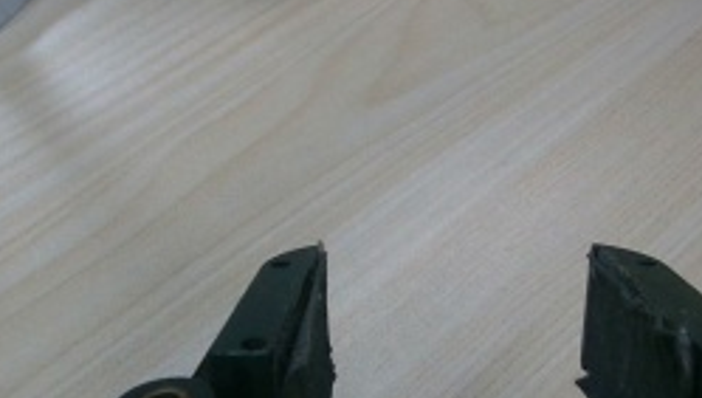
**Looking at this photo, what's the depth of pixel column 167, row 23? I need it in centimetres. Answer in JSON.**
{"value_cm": 23.1}

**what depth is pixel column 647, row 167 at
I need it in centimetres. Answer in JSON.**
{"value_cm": 18.9}

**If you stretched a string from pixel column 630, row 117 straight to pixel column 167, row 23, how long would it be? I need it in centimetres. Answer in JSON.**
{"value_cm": 16.6}

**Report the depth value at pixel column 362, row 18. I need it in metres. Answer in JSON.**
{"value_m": 0.229}

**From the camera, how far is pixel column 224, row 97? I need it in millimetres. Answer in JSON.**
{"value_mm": 212}

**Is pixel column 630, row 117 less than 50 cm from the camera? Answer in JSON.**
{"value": true}

